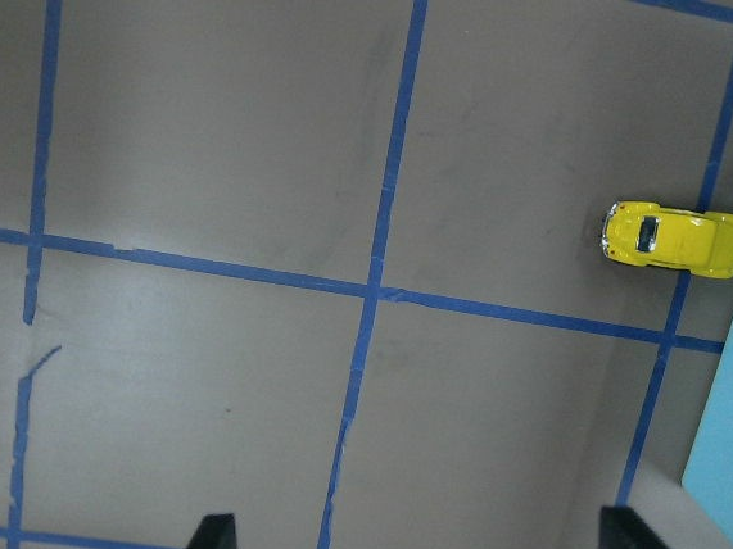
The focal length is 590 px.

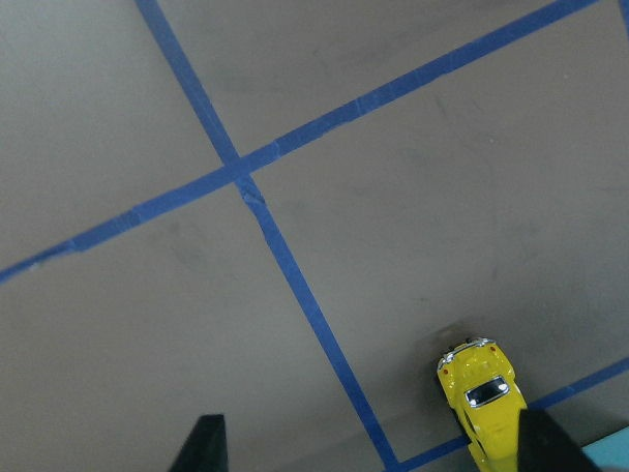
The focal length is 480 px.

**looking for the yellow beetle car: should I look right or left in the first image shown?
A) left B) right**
B

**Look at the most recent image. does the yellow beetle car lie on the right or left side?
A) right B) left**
A

